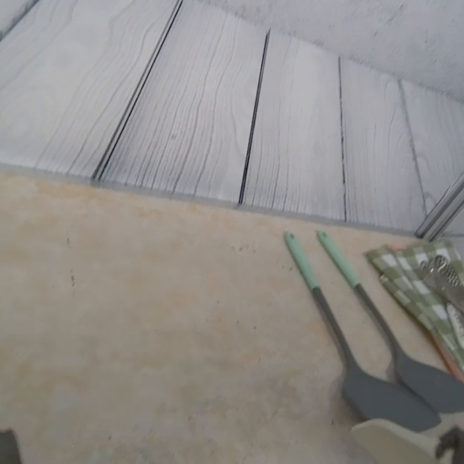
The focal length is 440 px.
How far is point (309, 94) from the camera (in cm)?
64.6
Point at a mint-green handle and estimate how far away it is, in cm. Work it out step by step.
Location: (325, 239)
Endpoints: (319, 230), (357, 286)
Size in pixels = sqrt((357 - 319)^2 + (286 - 230)^2) = 68 px
Physical size ≈ 10.0 cm
Distance = focal length * physical size / size in pixels = 440 * 10.0 / 68 = 64.7 cm
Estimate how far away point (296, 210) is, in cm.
75.0
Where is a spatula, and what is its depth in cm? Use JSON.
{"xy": [377, 398], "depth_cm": 49.2}
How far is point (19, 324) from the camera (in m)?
0.399
